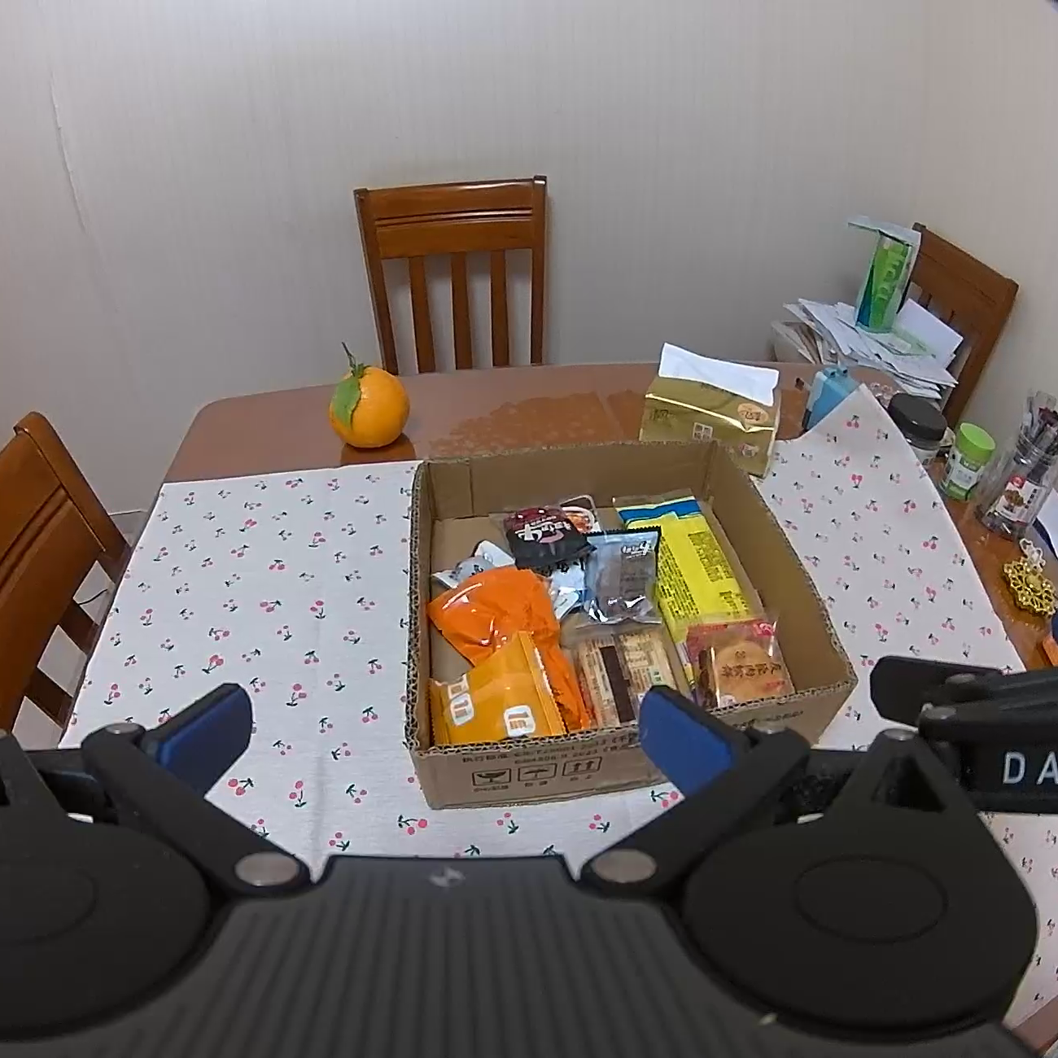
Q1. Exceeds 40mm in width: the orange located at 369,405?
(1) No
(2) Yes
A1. (2)

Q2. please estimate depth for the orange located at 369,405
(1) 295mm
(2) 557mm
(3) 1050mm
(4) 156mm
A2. (2)

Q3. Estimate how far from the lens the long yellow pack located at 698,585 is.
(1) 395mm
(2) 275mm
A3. (1)

